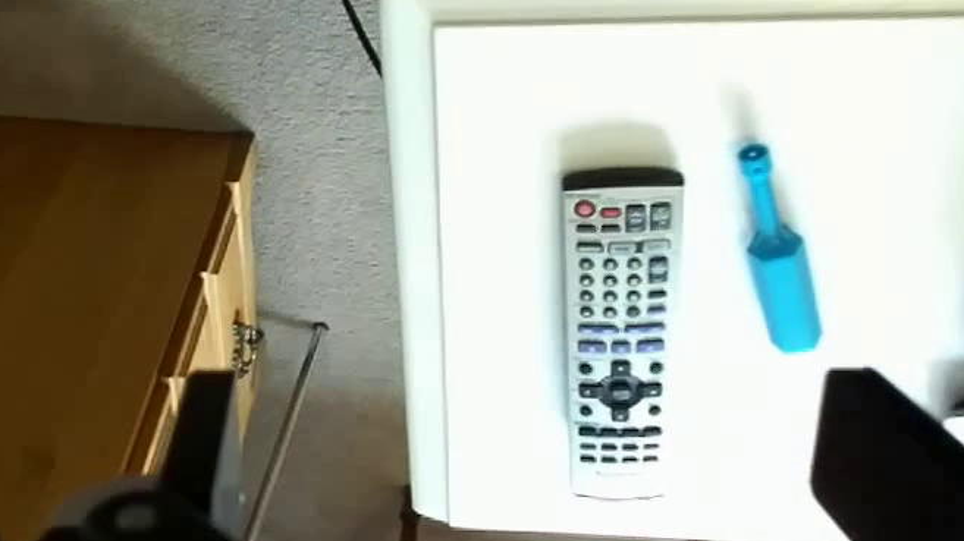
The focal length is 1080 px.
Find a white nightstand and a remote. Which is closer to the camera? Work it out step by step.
White nightstand: at (923, 82), depth ≈ 41.5 cm
Remote: at (622, 348), depth ≈ 49.6 cm
Comparison: 41.5 < 49.6
Closer: white nightstand
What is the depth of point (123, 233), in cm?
114.4
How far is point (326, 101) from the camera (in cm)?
125.7
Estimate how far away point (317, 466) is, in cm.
170.6
